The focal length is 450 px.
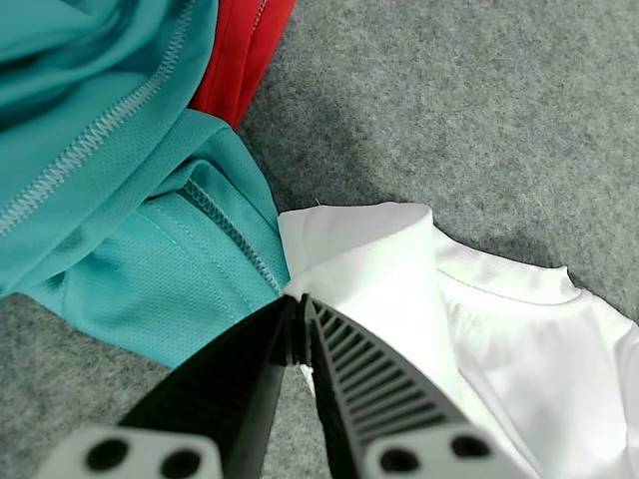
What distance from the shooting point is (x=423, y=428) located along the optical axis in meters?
0.08

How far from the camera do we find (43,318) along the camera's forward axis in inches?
6.24

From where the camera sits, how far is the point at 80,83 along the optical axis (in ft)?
0.43

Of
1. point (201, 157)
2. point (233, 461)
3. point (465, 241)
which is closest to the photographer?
point (233, 461)

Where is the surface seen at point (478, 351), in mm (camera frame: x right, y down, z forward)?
(75, 52, 205)

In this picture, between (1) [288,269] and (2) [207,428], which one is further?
(1) [288,269]

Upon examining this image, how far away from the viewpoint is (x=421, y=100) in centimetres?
20.9

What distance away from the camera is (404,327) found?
16.7 cm

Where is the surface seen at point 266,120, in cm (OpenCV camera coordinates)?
(-1.9, -4.7, 18.5)

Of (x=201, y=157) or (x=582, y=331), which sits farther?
(x=582, y=331)

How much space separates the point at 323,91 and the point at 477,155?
82 millimetres

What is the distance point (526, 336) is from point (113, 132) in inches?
7.70

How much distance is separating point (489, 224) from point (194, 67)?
15.2 centimetres

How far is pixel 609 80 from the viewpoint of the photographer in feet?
0.81

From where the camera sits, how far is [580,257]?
0.786ft

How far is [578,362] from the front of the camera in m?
0.22

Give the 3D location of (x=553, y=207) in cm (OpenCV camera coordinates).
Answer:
(12.4, -1.5, 23.4)

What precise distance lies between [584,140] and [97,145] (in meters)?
0.23

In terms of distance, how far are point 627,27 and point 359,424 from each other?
284 millimetres

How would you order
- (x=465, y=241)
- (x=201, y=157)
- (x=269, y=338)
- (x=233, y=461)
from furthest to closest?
1. (x=465, y=241)
2. (x=201, y=157)
3. (x=269, y=338)
4. (x=233, y=461)

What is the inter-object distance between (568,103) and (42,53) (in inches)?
9.34

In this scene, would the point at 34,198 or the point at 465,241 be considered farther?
the point at 465,241

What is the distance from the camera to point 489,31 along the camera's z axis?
8.74 inches
